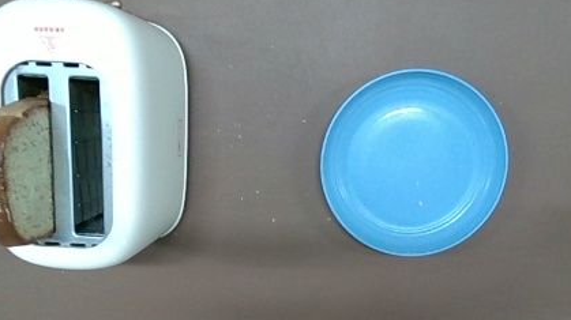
- farther item, the toaster vs the blue plate: The blue plate.
- the blue plate - width: 20.0 cm.
